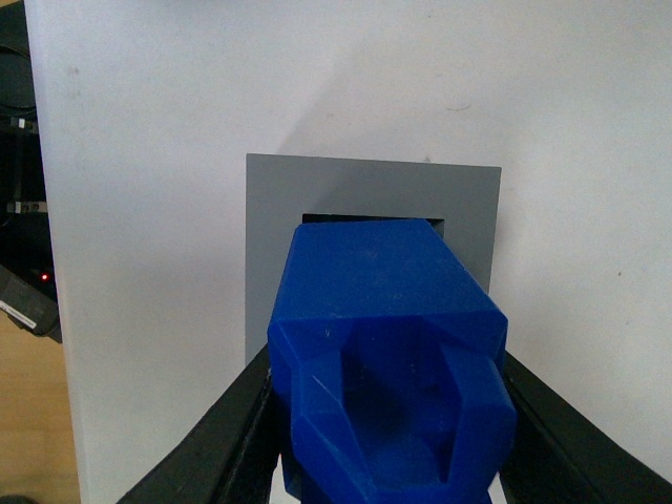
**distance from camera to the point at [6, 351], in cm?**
roughly 107.2 cm

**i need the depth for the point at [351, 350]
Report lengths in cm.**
roughly 7.6 cm

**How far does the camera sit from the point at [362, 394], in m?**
roughly 0.078 m

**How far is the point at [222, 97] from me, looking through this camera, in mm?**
roughly 217 mm

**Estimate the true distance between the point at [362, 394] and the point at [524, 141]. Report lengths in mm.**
roughly 206 mm

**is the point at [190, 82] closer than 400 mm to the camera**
yes

